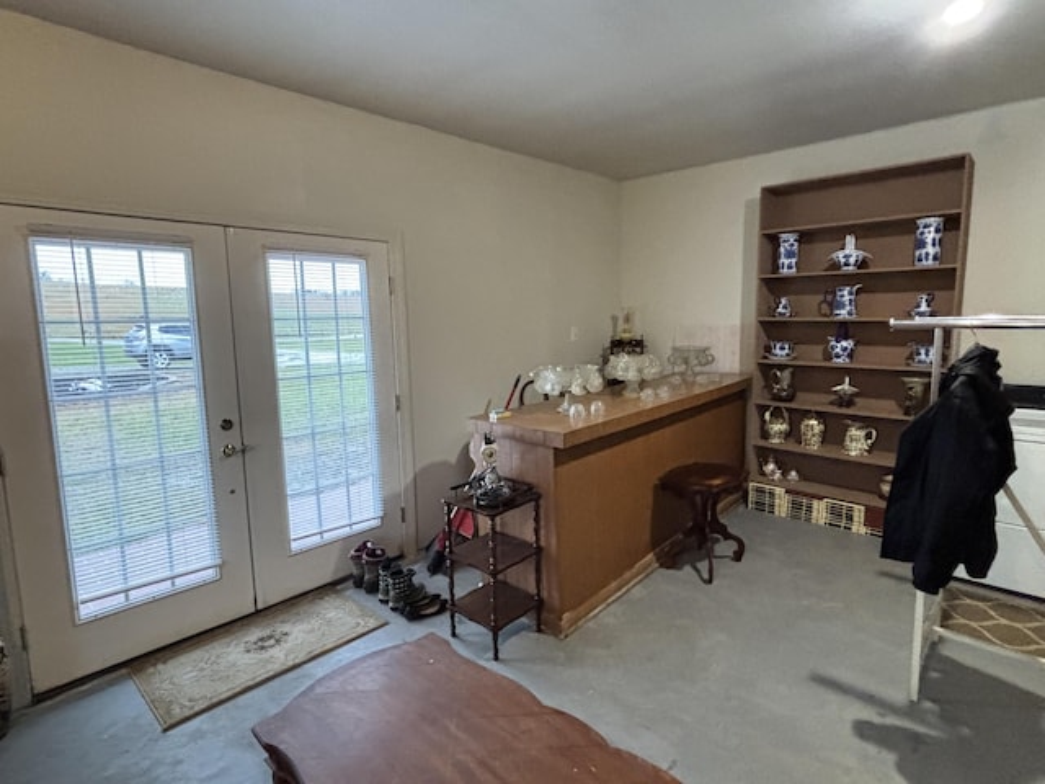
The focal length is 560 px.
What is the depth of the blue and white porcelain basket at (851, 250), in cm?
373.2
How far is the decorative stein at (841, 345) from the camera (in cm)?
385.9
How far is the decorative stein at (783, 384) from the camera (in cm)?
412.1
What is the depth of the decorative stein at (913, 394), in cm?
357.0
